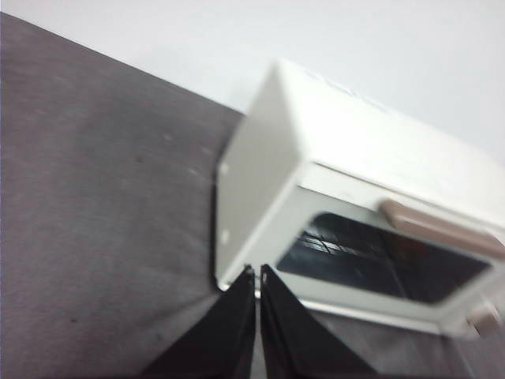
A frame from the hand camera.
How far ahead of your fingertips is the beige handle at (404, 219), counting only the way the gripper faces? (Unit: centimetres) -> The axial distance from the jaws to the beige handle at (404, 219) is 13.6 cm.
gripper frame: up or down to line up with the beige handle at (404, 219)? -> For pointing at the beige handle at (404, 219), the required vertical shift in the tool frame is down.
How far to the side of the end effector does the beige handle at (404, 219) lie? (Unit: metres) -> The TCP must translate sideways to align with the beige handle at (404, 219), by 0.112 m right.
